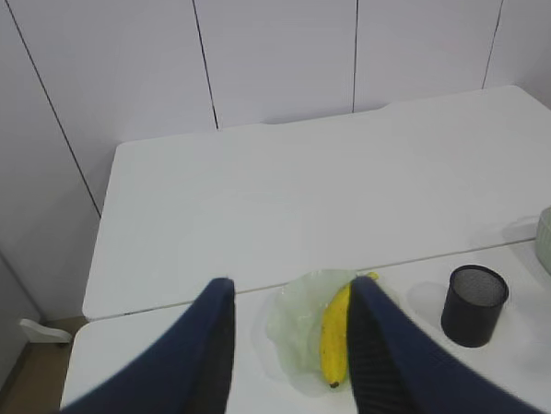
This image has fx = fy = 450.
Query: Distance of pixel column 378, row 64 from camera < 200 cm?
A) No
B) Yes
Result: B)
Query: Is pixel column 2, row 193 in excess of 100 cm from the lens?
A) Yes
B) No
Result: A)
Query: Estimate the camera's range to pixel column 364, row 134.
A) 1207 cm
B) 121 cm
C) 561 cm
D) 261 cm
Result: B)
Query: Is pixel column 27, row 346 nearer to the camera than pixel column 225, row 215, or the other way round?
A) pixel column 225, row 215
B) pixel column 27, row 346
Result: A)
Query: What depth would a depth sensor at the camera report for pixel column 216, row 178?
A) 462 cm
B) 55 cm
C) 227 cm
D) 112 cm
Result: D)
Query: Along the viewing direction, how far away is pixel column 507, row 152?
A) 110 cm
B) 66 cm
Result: A)
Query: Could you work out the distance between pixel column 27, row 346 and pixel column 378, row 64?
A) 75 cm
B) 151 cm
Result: B)
